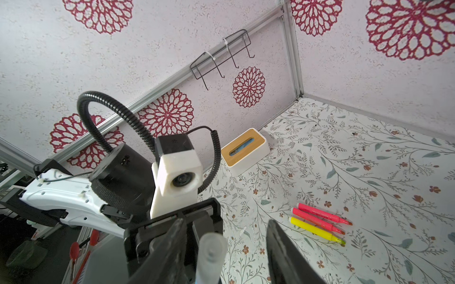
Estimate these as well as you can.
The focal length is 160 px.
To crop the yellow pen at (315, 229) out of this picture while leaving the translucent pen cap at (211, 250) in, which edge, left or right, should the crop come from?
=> right
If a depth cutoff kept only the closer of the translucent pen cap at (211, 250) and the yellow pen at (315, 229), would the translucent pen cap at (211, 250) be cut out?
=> no
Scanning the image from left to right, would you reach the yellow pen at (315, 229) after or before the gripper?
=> after
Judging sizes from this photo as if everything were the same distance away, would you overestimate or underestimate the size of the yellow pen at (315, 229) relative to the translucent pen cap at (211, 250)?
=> underestimate
